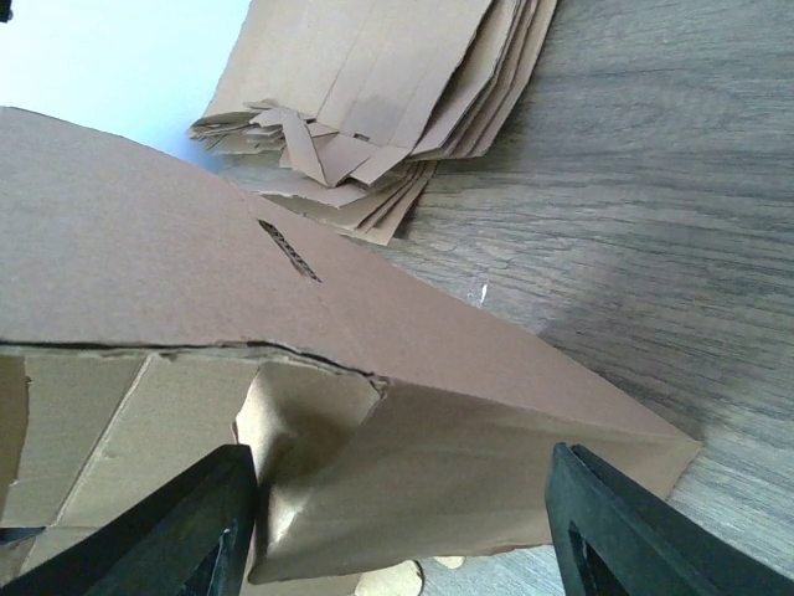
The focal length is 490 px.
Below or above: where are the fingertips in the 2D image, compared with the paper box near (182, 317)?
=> below
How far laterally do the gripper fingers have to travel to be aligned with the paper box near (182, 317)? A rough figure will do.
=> 3 cm to the left
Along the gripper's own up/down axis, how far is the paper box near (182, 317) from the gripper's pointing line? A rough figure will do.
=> 4 cm up
